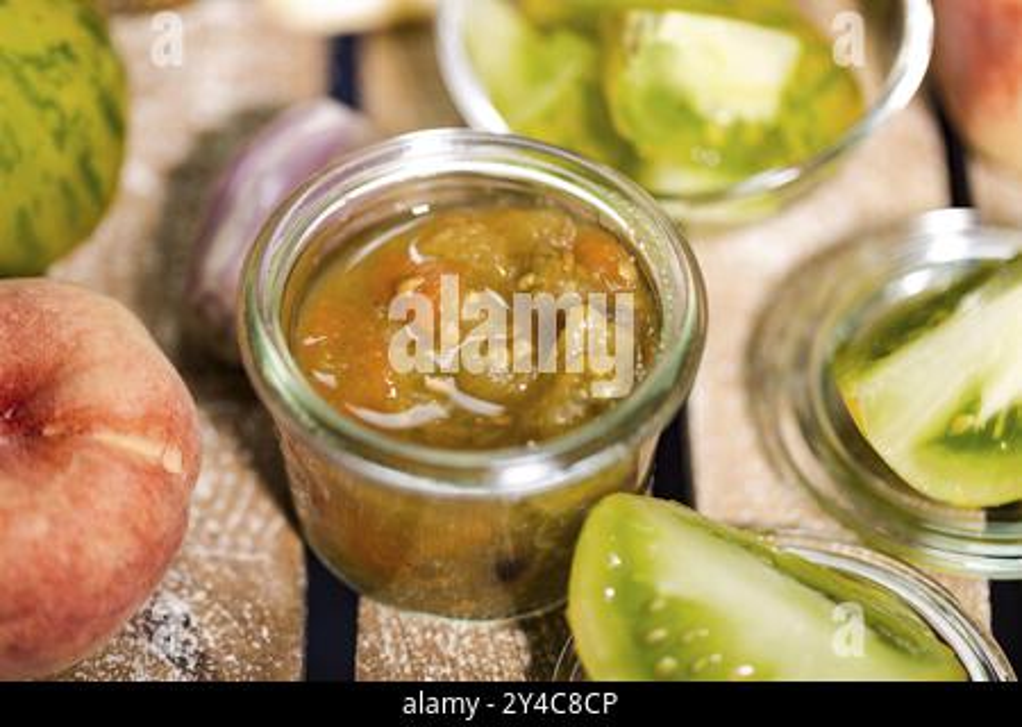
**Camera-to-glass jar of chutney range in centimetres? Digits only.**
43

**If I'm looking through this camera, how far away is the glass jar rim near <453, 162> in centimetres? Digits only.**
48

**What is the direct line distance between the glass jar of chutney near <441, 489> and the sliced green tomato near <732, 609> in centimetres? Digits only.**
5

